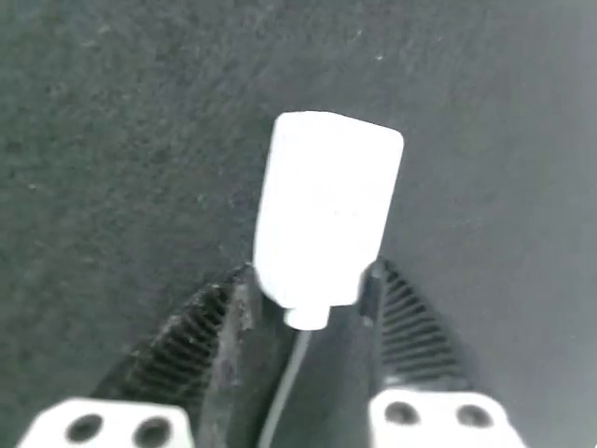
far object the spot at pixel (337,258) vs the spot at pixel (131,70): The spot at pixel (337,258)
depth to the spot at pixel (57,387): 11 cm
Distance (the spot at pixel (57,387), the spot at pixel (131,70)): 8 cm
